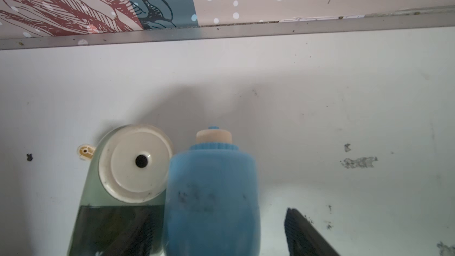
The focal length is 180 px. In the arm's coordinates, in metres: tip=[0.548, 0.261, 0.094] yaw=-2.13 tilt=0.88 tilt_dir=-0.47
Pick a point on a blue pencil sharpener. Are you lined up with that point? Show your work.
Blue pencil sharpener: at (212, 207)
Spot straight below the gripper: (220, 218)
Error right in the image ≈ -0.003 m
Error up in the image ≈ 0.005 m
Image right, in the arm's axes = (cos(yaw), sin(yaw)) = (cos(-2.13), sin(-2.13)) = (-0.531, -0.848)
Image up, in the arm's axes = (-sin(yaw), cos(yaw)) = (0.848, -0.531)
Move = error right * image right + error up * image up = -0.003 * (-0.531, -0.848) + 0.005 * (0.848, -0.531) = (0.006, 0.000) m
New position = tip + move = (0.548, 0.261) + (0.006, 0.000) = (0.554, 0.261) m
Length of the move = sqrt(0.006^2 + 0.000^2) = 0.006 m
Lined up (within 0.02 m)? 0.006 < 0.02, so yes
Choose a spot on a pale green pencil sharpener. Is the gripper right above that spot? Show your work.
Pale green pencil sharpener: at (92, 193)
Spot straight below the gripper: (220, 218)
Error right in the image ≈ -0.079 m
Error up in the image ≈ 0.012 m
Image right, in the arm's axes = (cos(yaw), sin(yaw)) = (cos(-2.13), sin(-2.13)) = (-0.531, -0.848)
Image up, in the arm's axes = (-sin(yaw), cos(yaw)) = (0.848, -0.531)
Move = error right * image right + error up * image up = -0.079 * (-0.531, -0.848) + 0.012 * (0.848, -0.531) = (0.052, 0.061) m
New position = tip + move = (0.548, 0.261) + (0.052, 0.061) = (0.600, 0.322) m
Length of the move = sqrt(0.052^2 + 0.061^2) = 0.080 m
Lined up (within 0.02 m)? 0.080 >= 0.02, so no
